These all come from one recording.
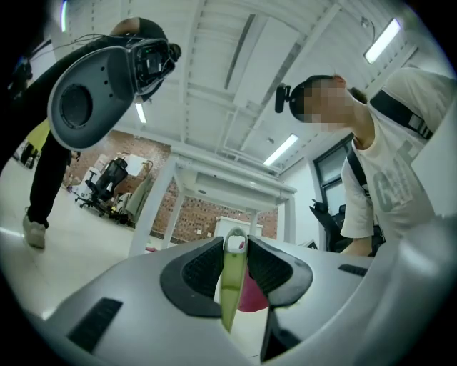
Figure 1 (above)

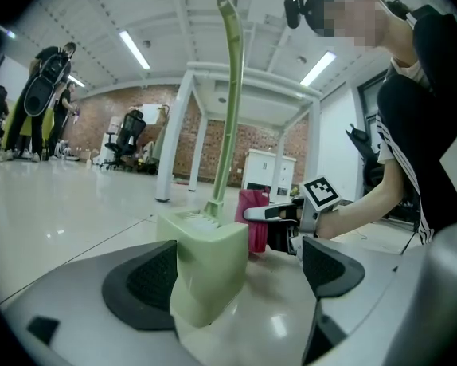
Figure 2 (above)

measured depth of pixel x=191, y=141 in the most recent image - 8.9 feet
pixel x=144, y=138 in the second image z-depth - 8.7 feet
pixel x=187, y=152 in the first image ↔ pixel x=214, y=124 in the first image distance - 8.5 feet
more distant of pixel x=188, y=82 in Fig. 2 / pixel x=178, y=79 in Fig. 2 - Pixel x=178, y=79 in Fig. 2
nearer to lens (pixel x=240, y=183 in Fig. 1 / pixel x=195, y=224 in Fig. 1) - Pixel x=240, y=183 in Fig. 1
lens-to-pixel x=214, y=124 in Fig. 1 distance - 8.8 feet
